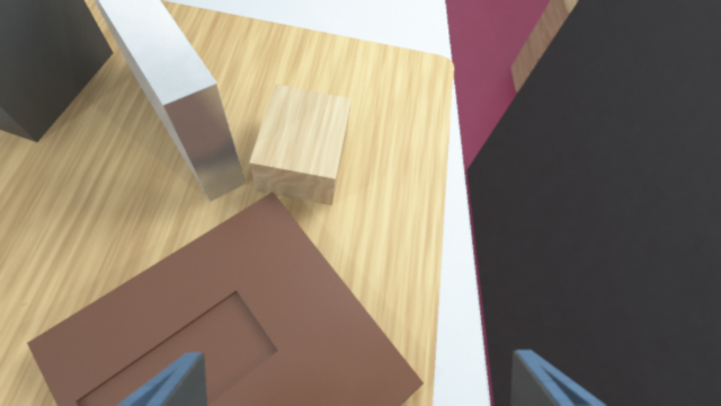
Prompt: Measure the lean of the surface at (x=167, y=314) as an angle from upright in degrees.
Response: 90

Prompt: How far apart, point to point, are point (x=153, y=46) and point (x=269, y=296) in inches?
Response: 5.9

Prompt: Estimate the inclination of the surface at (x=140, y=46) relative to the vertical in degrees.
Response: 90

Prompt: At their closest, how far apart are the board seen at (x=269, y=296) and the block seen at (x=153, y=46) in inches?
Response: 0.9

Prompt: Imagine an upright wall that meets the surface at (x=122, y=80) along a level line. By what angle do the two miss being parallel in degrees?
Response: 90

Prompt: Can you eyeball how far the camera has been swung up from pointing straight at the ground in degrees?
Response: 27

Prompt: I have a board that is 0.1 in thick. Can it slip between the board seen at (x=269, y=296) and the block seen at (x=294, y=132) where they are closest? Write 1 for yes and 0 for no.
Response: 1

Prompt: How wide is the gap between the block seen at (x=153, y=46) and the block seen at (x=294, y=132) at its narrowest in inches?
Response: 0.4

